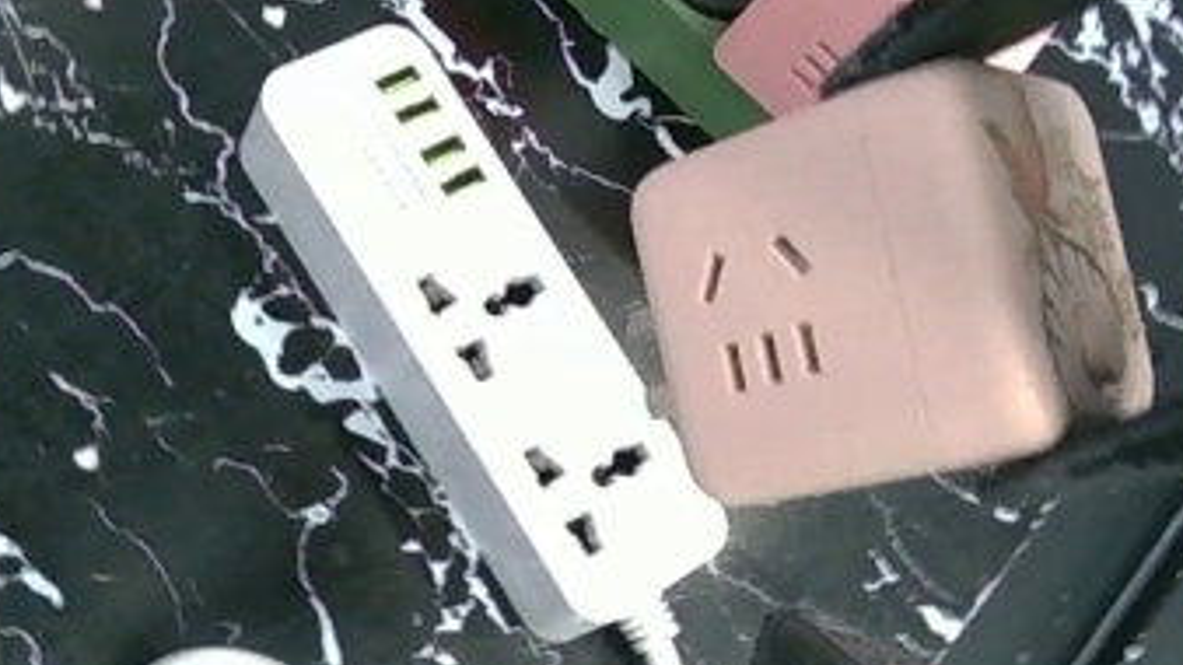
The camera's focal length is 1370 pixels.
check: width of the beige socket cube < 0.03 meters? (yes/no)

no

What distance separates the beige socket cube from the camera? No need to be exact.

I'd say 0.19 meters.

